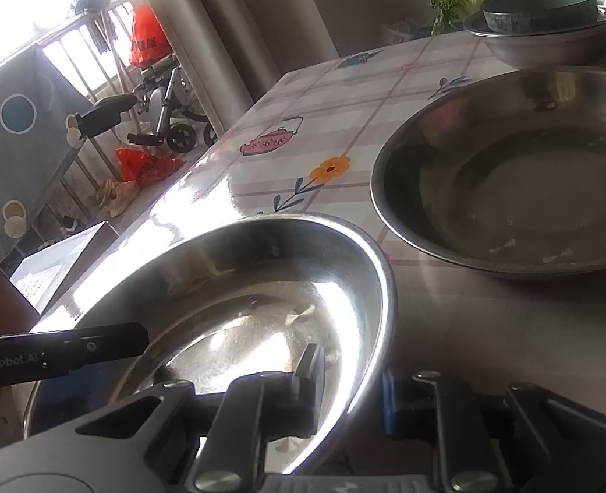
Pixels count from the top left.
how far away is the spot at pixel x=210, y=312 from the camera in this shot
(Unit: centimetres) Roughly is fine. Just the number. 23
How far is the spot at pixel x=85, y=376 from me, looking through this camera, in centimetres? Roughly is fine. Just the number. 19
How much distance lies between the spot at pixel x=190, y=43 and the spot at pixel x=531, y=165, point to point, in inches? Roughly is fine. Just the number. 64
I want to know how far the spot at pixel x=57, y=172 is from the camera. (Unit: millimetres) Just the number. 2176
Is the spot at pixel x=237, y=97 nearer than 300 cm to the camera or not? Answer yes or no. Yes.
